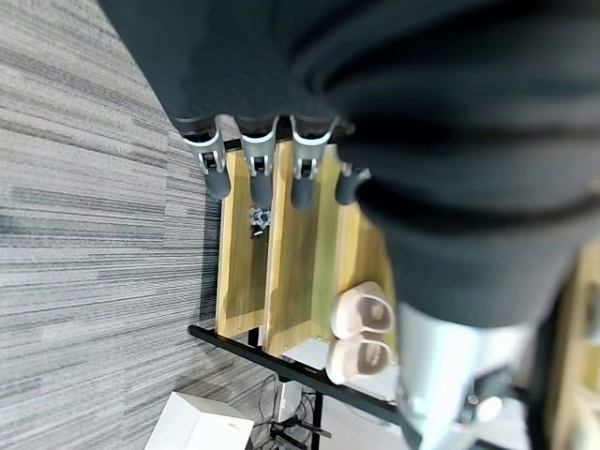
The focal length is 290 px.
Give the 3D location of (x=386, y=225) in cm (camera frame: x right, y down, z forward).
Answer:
(1.8, -0.4, 6.6)

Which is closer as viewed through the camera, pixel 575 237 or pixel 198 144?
pixel 575 237

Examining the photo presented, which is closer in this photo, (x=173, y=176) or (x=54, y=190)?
(x=54, y=190)

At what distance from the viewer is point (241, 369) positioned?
1074 mm

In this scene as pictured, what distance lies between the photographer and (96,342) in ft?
2.166

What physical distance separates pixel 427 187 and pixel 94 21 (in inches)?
32.78

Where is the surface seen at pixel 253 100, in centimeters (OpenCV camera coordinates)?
(-1.4, -3.9, 7.9)

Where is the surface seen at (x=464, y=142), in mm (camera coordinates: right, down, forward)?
(26, -16, 48)

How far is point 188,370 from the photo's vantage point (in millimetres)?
884

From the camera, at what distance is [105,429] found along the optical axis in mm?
694

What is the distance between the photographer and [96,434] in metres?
0.676

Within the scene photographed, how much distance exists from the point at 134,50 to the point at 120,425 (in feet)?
3.034

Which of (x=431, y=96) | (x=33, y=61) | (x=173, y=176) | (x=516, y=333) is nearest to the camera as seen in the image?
(x=431, y=96)

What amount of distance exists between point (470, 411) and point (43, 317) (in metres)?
0.749

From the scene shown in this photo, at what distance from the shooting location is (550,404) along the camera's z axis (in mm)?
431

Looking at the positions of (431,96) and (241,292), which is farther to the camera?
(241,292)

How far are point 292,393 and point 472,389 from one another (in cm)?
136.4

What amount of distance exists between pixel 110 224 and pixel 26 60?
32.8 centimetres

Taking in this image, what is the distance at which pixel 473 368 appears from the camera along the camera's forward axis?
8.0 centimetres

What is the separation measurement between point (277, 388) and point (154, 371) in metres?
0.630

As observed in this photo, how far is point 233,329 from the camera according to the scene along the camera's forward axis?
2.855ft

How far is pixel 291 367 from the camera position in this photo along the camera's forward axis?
0.669 m

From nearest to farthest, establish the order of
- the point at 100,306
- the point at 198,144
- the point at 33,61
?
the point at 198,144, the point at 33,61, the point at 100,306
